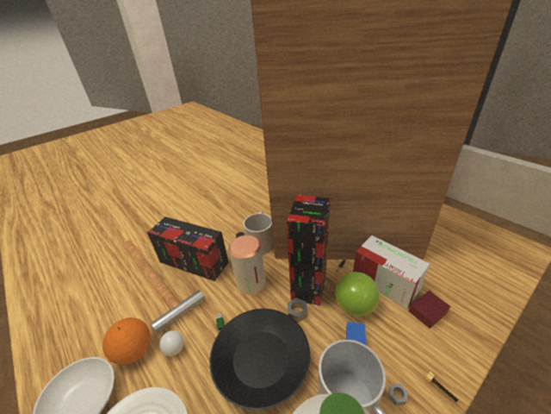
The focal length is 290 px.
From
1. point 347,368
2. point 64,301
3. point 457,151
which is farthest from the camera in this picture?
point 64,301

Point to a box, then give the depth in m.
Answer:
[189,247], 0.639 m

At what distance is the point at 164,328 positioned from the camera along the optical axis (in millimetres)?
579

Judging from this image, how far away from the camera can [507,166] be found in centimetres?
177.1

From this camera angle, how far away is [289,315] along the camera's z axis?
1.910 ft

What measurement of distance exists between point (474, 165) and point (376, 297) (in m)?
1.81

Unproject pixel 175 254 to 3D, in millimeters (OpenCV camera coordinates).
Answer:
(-234, 111, 684)

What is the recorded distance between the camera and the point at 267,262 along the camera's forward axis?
2.352ft

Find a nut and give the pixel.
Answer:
(399, 389)

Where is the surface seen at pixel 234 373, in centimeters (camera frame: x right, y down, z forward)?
(-7.1, 28.9, 50.9)

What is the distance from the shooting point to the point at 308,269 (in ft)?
1.81

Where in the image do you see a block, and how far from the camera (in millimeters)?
(429, 309), 563 millimeters

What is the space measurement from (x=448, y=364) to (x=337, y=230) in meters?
0.31

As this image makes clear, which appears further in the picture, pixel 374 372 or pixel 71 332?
pixel 71 332

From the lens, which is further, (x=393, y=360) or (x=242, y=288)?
(x=242, y=288)

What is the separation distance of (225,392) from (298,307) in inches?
8.21

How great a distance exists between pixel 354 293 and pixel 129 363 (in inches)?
16.72

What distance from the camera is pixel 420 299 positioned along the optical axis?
1.904 feet

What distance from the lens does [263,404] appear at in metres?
0.45

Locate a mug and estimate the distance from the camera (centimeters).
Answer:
(257, 225), 77.0 centimeters

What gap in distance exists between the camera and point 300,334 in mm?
541
